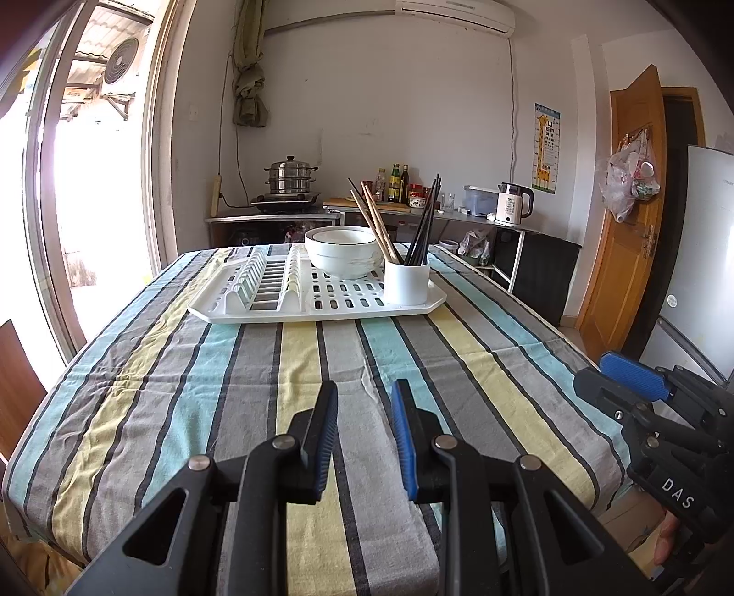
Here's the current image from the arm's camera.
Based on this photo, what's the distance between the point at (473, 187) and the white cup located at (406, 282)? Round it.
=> Roughly 5 feet.
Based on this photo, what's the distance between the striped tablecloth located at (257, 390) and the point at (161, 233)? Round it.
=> Roughly 4 feet.
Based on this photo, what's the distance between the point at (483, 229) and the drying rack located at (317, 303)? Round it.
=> Roughly 5 feet.
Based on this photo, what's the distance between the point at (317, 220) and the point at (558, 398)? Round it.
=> Roughly 5 feet.
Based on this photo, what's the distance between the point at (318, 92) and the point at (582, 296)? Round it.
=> Roughly 8 feet.
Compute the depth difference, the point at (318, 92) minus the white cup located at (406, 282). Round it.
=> Roughly 3 feet.
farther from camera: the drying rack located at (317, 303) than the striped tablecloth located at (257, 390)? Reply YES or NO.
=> YES.
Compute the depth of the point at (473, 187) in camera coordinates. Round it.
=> Roughly 5 feet.
